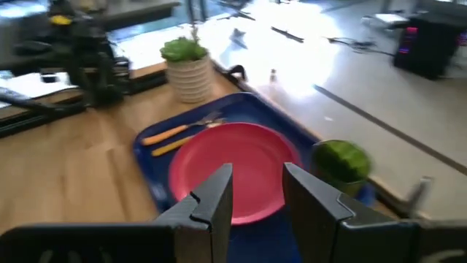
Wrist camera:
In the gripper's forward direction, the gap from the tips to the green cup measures 259mm.
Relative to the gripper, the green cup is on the right.
